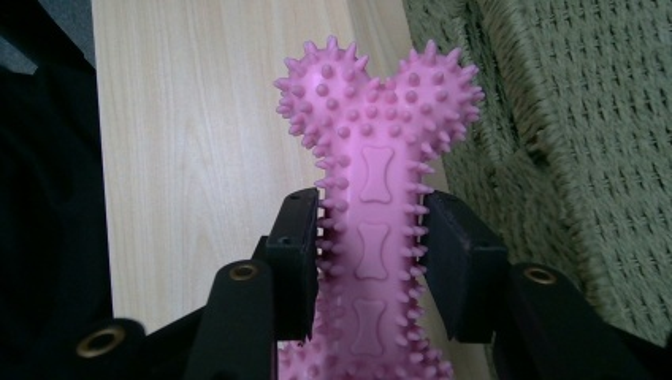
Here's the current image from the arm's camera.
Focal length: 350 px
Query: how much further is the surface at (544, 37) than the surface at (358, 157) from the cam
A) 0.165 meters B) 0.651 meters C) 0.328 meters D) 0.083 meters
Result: A
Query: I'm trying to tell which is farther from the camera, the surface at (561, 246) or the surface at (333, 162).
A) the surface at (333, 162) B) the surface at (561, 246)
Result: B
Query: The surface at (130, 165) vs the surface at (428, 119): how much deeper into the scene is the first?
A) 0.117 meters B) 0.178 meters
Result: B
